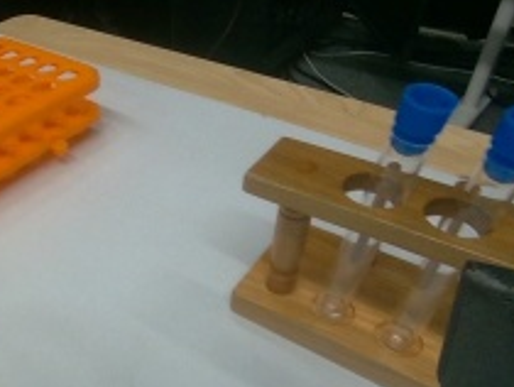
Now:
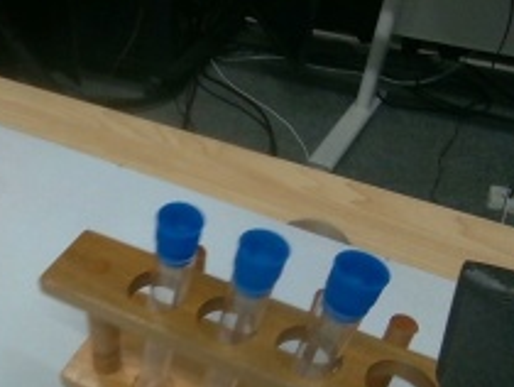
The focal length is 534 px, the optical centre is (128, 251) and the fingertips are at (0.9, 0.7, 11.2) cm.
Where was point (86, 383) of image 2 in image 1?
[260, 302]
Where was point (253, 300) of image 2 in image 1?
[506, 186]
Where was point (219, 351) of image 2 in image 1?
[452, 242]
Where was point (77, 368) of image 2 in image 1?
[249, 288]
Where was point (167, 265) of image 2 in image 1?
[404, 150]
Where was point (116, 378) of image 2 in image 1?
[292, 299]
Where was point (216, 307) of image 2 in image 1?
[438, 209]
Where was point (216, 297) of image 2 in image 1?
[440, 198]
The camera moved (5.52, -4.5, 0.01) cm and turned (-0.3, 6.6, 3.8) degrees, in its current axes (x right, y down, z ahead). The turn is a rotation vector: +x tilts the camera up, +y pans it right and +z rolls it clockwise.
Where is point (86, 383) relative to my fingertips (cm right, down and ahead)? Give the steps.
In image 1: (260, 302)
Lens distortion: small
Corrected for the turn = (260, 302) rotated by (0.3, -6.6, -3.8) degrees = (199, 291)
Parallax in x = 199 - 86 = 113 px
Pixels from centre = 199 - 128 = 71 px
Depth = (focal length × move right - pixels from centre × move ahead) / parallax = (534 × 5.52 - 71 × 0.01) / 113 = (2947.68 - 0.71) / 113 = 2946.97 / 113 = 26.1 cm
Right of the camera = (x - centre x) × depth / focal length = (86 - 128) × 26.1 / 534 = -2.1 cm
Down from the camera = (y - centre y) × depth / focal length = (383 - 251) × 26.1 / 534 = 6.5 cm
From the fingertips = (right, down, depth) - fingertips = (-2.1, 6.5, 26.1) - (0.9, 0.7, 11.2) = (-3.0, 5.8, 14.9) cm
If I closed now, would that point be between the fingertips? no
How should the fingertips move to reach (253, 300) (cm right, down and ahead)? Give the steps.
In image 1: (506, 186)
Lens distortion: small
Corrected for the turn = (506, 186) rotated by (0.3, -6.6, -3.8) degrees = (416, 166)
Parallax in x = 416 - 253 = 163 px
Pixels from centre = 416 - 128 = 288 px
Depth = (focal length × move right - pixels from centre × move ahead) / parallax = (534 × 5.52 - 288 × 0.01) / 163 = (2947.68 - 2.88) / 163 = 2944.8 / 163 = 18.1 cm
Right of the camera = (x - centre x) × depth / focal length = (253 - 128) × 18.1 / 534 = 4.2 cm
Down from the camera = (y - centre y) × depth / focal length = (300 - 251) × 18.1 / 534 = 1.7 cm
From the fingertips = (right, down, depth) - fingertips = (4.2, 1.7, 18.1) - (0.9, 0.7, 11.2) = (3.3, 1.0, 6.9) cm
If I closed now, would that point be between the fingertips? no
